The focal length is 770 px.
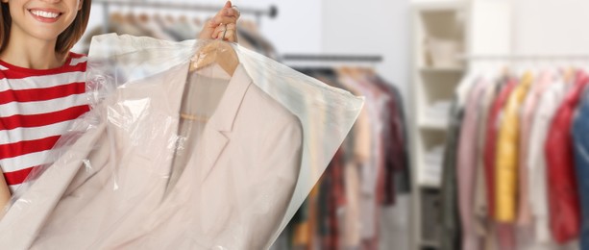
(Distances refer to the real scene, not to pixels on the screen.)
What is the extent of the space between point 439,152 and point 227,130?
288 centimetres

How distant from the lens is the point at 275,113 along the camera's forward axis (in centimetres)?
100

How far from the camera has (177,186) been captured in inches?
39.4

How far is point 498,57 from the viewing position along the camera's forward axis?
131 inches

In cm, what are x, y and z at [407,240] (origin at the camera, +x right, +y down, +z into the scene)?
(60, 61, 405)

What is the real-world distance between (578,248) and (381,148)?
99cm

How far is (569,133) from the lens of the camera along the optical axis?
9.58ft

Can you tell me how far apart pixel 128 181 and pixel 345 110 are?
0.31 meters

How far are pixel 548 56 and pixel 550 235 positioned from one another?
0.76m

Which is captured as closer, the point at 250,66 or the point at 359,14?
the point at 250,66

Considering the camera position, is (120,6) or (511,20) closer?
(120,6)

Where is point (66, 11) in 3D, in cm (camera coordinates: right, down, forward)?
(-32, -16, 107)

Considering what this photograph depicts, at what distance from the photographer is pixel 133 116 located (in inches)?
40.3

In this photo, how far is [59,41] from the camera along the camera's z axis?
113 centimetres

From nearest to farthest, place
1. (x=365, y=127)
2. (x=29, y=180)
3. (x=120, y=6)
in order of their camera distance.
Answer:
(x=29, y=180)
(x=120, y=6)
(x=365, y=127)

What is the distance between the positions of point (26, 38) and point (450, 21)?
3.03 m

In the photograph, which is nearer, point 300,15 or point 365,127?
point 365,127

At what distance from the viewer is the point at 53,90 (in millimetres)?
1080

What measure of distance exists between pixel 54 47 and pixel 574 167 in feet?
7.53

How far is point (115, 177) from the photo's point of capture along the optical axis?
102 centimetres

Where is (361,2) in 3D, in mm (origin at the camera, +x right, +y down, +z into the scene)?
(383, -697, 4359)

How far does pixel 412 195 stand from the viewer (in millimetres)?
3928

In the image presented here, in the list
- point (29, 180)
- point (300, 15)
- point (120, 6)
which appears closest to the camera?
point (29, 180)
